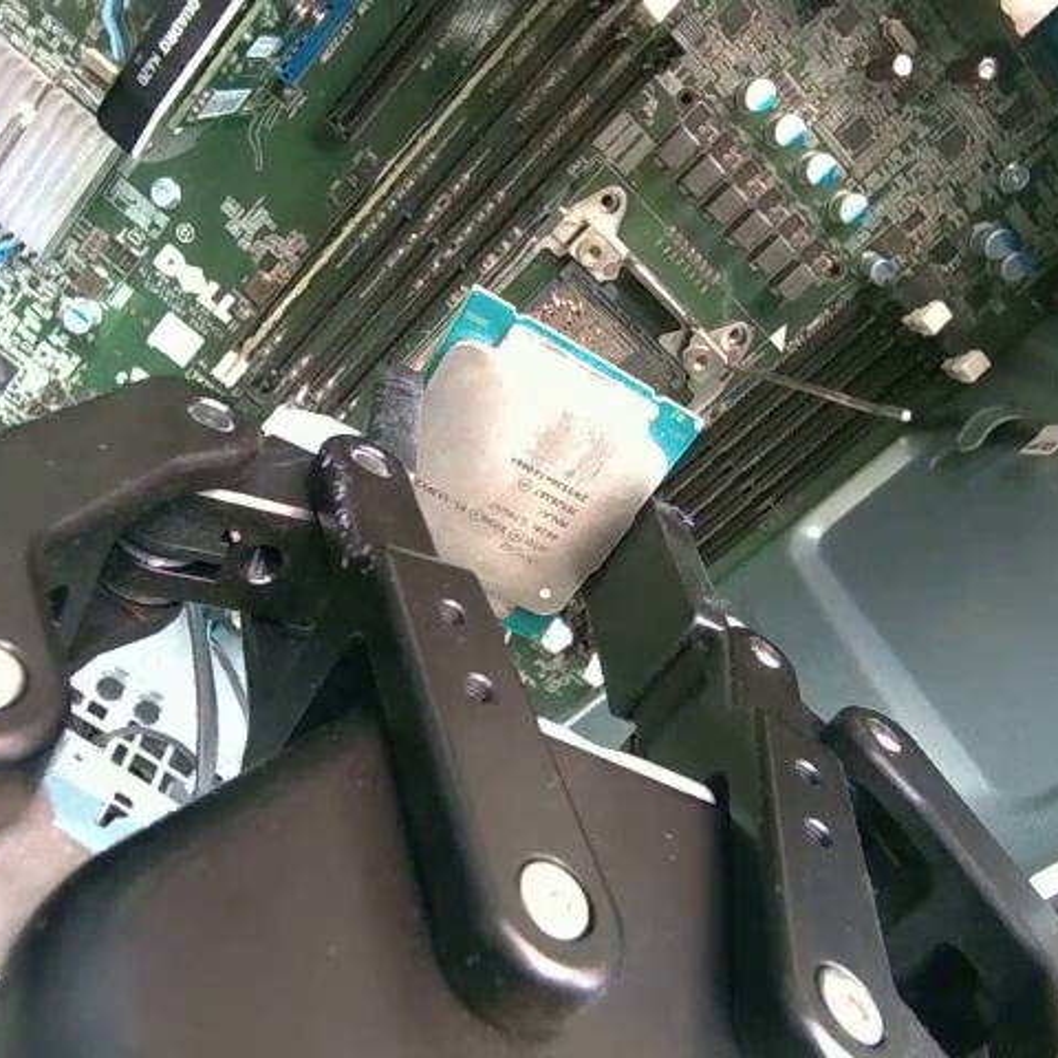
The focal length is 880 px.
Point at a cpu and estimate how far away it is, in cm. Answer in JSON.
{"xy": [543, 470], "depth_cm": 14.4}
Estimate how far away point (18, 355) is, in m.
0.266
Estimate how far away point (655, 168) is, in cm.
24.2
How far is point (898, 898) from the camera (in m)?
0.101
